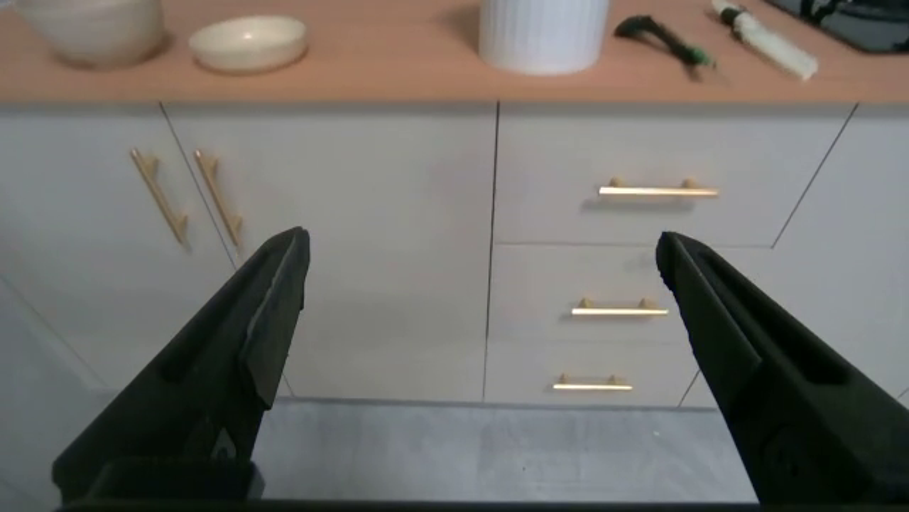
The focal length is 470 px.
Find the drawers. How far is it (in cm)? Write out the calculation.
Pixel: (639, 157)
Edge pixels: (497, 176), (813, 176)
Span in pixels = 813 - 497 = 316 px
Actual span ≈ 37.5 cm
Depth = focal length * actual span / span in pixels = 470 * 37.5 / 316 = 55.8 cm
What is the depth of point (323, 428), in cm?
98.3
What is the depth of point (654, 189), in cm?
54.7
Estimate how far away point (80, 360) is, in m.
0.88
